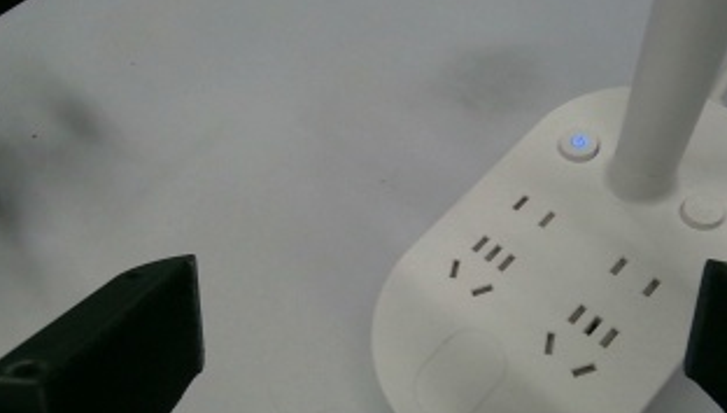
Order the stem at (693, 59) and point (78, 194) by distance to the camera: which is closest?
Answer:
the stem at (693, 59)
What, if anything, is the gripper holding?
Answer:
Nothing
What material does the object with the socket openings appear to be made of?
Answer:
It appears to be made of smooth plastic.
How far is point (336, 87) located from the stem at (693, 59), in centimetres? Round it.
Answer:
about 21 centimetres
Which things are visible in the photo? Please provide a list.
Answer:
White base with power sockets, buttons and an upright post; pale surface; dark gripper fingers
